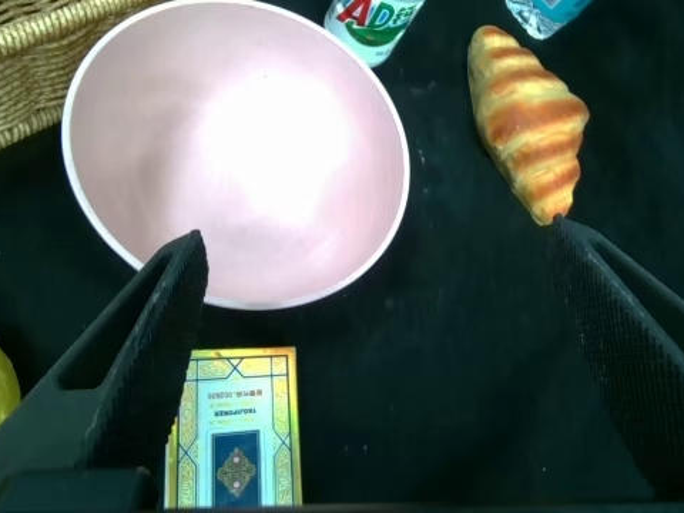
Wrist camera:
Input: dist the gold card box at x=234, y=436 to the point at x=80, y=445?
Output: 6.4 inches
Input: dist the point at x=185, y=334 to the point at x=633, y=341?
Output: 3.5 inches
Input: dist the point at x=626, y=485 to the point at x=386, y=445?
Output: 6.6 inches
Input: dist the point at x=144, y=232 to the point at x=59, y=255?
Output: 1.8 inches
